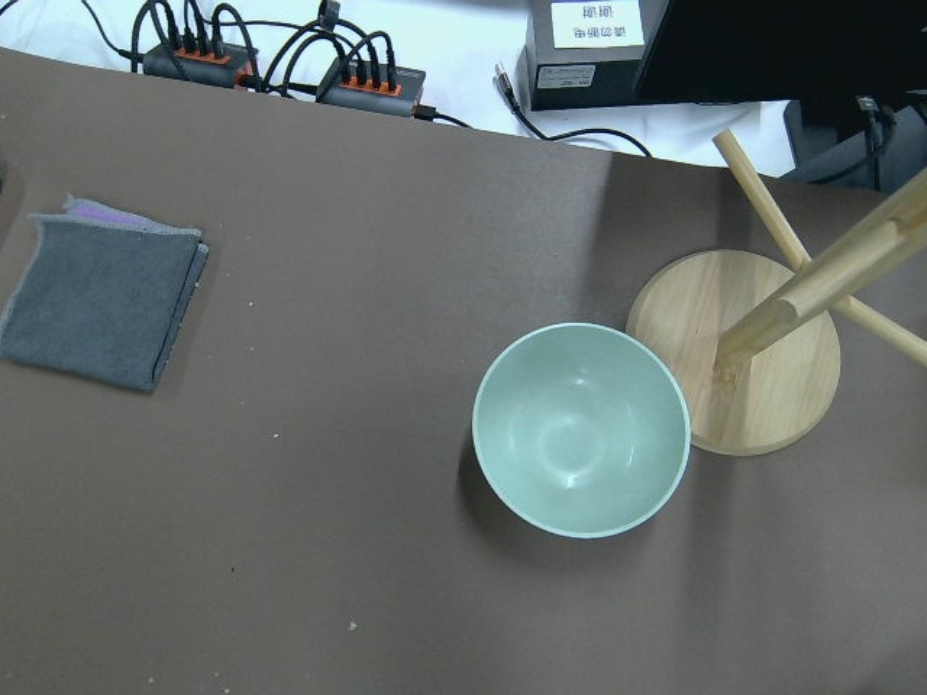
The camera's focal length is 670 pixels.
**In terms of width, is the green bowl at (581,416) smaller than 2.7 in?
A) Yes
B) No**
B

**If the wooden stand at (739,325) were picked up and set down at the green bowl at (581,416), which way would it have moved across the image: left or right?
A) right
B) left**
B

